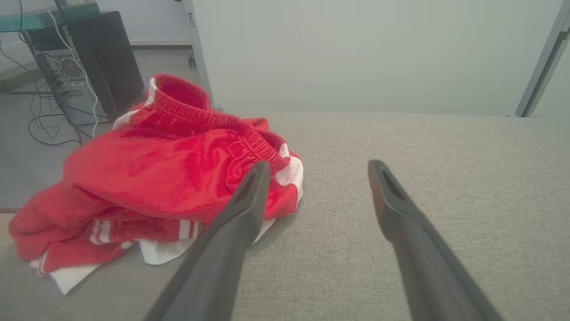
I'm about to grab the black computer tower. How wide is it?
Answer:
Approximately 0.421 m.
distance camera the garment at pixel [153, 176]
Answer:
About 0.186 m from the camera.
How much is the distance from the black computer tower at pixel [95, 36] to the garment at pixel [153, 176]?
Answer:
1.309 m
